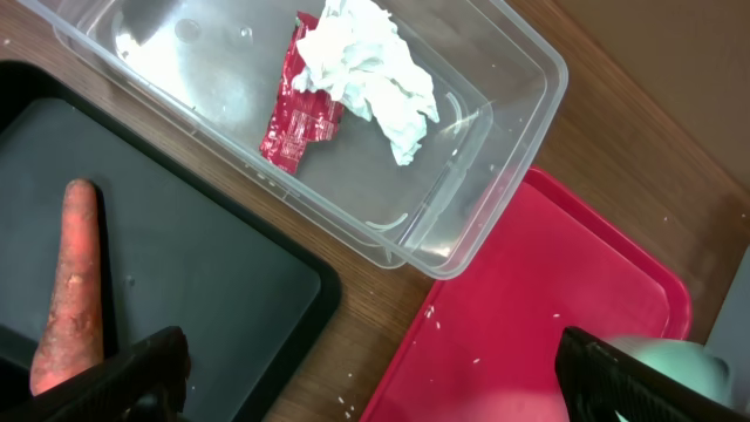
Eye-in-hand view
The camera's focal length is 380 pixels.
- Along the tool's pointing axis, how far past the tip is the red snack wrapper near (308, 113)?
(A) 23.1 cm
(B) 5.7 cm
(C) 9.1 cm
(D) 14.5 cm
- (A) 23.1 cm
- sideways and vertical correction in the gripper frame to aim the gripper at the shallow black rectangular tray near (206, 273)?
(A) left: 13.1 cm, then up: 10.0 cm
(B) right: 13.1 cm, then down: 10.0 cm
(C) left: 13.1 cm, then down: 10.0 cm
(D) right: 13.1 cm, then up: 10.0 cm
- (C) left: 13.1 cm, then down: 10.0 cm
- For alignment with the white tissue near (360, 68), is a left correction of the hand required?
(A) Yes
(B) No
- (A) Yes
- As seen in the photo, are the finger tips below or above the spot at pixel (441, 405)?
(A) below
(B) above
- (B) above
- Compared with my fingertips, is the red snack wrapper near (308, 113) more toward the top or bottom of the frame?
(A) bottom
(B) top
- (B) top
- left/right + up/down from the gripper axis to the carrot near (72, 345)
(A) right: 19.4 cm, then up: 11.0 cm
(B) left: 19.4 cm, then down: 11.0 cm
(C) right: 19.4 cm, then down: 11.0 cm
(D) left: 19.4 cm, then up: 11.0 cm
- (B) left: 19.4 cm, then down: 11.0 cm
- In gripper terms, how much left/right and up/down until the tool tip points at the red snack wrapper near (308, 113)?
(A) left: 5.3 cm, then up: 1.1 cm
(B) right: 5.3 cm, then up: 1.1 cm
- (A) left: 5.3 cm, then up: 1.1 cm
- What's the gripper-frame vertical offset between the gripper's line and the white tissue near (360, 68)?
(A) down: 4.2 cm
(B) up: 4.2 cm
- (B) up: 4.2 cm
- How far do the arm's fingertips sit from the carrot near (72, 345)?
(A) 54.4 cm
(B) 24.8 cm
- (B) 24.8 cm
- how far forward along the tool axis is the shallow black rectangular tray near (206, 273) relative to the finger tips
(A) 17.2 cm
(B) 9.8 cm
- (A) 17.2 cm
